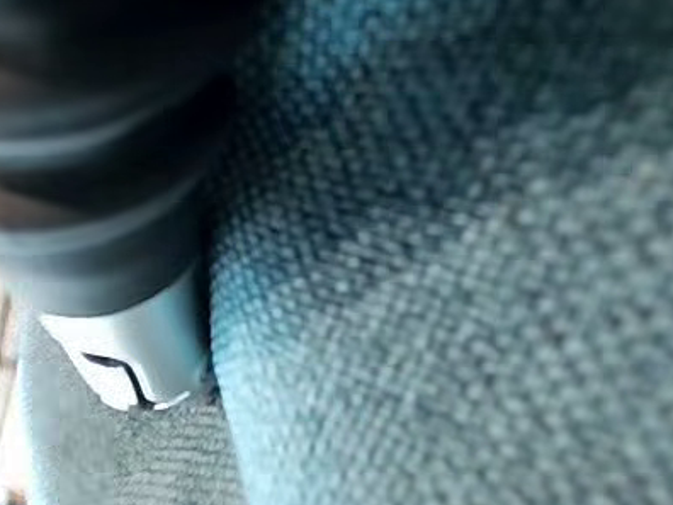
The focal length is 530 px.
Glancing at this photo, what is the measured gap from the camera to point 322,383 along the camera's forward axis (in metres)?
0.073

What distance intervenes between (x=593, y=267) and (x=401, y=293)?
0.066 feet

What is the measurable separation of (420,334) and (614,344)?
1.9cm

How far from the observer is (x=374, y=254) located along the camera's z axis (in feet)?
0.229

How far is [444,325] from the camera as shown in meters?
0.066

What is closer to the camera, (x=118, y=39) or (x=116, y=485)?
(x=118, y=39)

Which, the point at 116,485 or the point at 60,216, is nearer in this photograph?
the point at 60,216

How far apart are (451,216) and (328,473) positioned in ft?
0.121

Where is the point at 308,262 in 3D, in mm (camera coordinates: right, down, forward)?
(-4, 1, 73)

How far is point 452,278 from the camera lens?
0.066m

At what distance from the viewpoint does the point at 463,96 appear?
64mm

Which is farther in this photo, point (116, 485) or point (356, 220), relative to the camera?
point (116, 485)

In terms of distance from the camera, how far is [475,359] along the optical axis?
64 millimetres

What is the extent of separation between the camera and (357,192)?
0.229ft

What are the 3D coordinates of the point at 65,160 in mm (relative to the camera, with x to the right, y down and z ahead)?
(-31, -11, 58)

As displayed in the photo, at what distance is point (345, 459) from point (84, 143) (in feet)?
0.167

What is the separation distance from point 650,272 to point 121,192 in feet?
0.189

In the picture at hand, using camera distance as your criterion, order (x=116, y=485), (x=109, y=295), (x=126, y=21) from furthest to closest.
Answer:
(x=116, y=485), (x=109, y=295), (x=126, y=21)

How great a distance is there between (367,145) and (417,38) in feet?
0.043

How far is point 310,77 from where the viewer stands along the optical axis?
6.9 centimetres

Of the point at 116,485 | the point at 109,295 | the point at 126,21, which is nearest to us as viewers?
the point at 126,21

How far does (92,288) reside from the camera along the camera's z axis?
0.232 feet

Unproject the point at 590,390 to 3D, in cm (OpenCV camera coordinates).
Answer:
(2.5, 1.4, 5.9)
